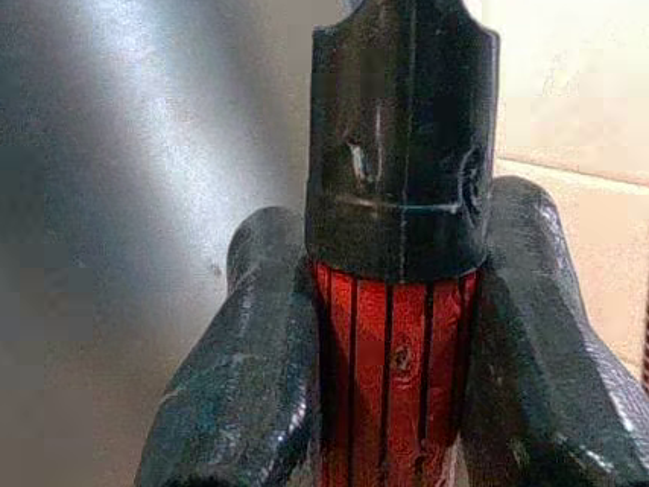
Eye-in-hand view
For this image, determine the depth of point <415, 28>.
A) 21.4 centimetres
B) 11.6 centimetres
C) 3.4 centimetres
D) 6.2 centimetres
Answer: D
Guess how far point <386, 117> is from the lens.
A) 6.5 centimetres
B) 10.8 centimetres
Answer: A
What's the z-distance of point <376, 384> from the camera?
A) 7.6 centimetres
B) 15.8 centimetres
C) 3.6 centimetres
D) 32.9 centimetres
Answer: A
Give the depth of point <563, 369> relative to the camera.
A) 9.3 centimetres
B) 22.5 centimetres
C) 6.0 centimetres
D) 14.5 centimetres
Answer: C
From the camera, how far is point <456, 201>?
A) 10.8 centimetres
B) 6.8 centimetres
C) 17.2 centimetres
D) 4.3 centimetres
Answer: B
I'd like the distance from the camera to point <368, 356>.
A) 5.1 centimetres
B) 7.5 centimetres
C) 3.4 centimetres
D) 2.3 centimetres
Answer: B
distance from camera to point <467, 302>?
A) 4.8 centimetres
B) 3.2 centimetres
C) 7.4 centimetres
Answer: C
